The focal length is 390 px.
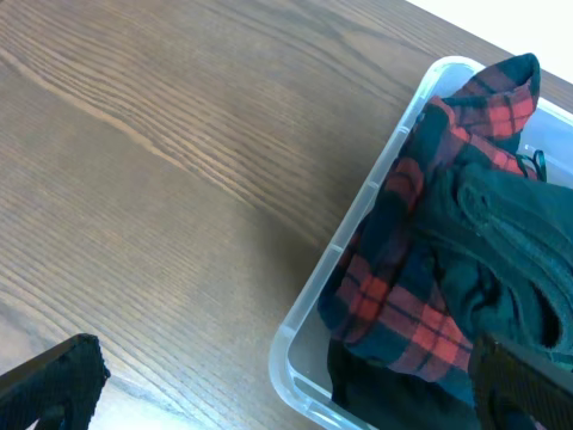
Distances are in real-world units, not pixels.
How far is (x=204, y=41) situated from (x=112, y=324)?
1.053ft

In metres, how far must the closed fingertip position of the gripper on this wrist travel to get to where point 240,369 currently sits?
0.26

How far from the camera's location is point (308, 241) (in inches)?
14.73

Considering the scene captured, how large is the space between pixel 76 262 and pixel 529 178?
36.3 cm

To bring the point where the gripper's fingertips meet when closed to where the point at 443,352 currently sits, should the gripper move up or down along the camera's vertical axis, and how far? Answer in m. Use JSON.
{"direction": "down", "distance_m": 0.050}

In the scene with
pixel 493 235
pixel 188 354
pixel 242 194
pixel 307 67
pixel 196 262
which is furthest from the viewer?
pixel 307 67

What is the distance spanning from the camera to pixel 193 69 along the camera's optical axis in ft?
1.41

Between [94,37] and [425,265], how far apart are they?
1.383ft

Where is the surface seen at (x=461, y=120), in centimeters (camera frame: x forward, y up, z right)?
(27.5, 6.7, 12.3)

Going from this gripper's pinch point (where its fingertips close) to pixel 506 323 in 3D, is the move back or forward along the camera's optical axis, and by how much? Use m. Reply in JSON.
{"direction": "forward", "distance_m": 0.118}

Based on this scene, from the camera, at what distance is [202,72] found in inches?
16.86

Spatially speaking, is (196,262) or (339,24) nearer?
(196,262)

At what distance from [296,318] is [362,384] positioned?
0.276ft

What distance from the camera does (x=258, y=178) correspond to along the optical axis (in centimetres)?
39.1

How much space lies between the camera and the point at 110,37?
1.411 feet

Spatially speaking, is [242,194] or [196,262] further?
[242,194]

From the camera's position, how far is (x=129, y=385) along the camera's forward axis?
0.31 meters

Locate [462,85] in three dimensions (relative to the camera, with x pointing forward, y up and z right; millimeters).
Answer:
(293, 97, 132)

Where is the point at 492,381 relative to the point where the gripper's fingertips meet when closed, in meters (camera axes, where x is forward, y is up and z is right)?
(-0.016, 0.000, 0.045)

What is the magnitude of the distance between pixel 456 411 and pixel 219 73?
38.4 cm

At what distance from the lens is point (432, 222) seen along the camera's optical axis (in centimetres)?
24.0

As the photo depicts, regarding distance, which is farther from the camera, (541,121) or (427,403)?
(541,121)

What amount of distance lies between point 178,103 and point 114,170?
9.9cm

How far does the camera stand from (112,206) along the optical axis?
0.36 m

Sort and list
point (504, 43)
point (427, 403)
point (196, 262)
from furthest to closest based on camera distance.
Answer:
point (504, 43), point (196, 262), point (427, 403)

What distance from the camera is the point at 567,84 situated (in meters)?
0.48

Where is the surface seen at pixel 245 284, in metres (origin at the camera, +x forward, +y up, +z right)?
(0.353, -0.064, -0.038)
